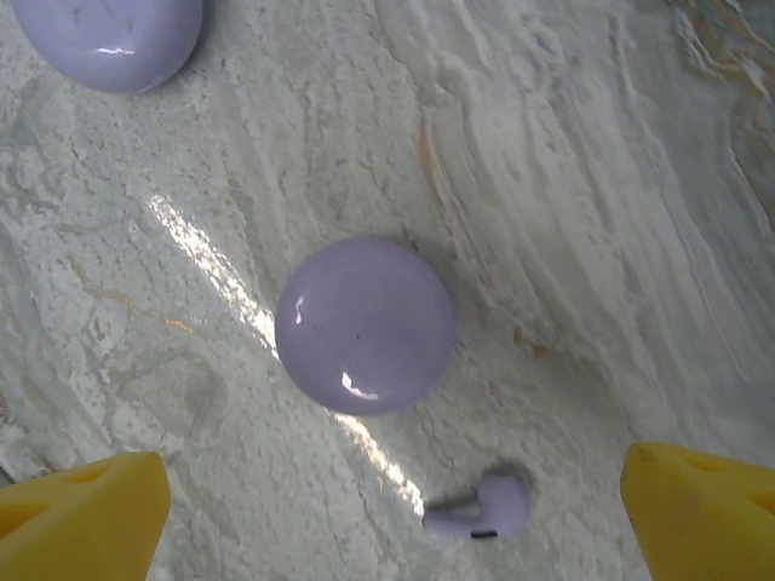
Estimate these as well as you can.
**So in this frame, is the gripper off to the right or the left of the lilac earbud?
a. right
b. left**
b

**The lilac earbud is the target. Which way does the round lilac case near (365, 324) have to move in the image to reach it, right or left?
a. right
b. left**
a

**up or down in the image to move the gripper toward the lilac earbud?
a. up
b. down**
b

